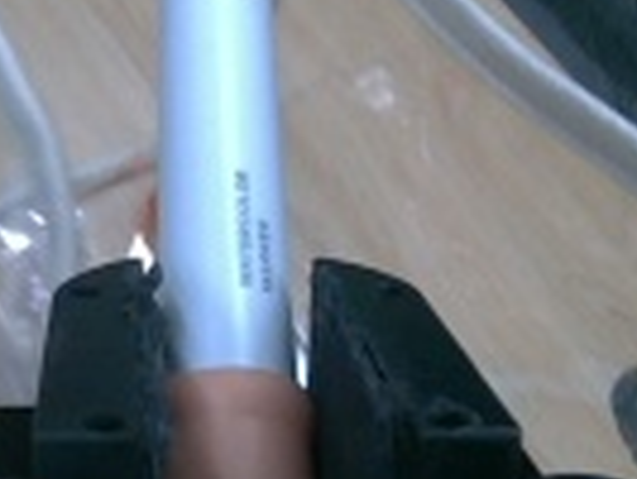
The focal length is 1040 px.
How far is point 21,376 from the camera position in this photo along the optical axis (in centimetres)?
33.2

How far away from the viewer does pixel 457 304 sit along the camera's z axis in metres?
0.409

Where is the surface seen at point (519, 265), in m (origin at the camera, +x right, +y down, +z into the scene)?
(0.077, 0.011, 0.430)

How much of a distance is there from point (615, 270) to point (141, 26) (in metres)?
0.218

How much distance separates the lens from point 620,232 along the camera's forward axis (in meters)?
0.458

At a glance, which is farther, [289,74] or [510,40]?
[289,74]

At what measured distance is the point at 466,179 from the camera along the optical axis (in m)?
0.446

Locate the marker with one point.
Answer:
[227,150]

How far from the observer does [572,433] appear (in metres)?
0.394

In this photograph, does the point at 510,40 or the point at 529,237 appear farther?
the point at 529,237

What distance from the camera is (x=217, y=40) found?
0.135 meters

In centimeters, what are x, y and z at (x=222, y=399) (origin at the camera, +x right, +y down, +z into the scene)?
(-0.9, 1.4, 9.3)

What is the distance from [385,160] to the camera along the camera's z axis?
437 millimetres

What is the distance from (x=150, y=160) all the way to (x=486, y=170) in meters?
0.145

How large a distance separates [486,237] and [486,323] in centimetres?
4.0

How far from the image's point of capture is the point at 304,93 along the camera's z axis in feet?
1.457

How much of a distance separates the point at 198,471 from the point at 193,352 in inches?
0.50
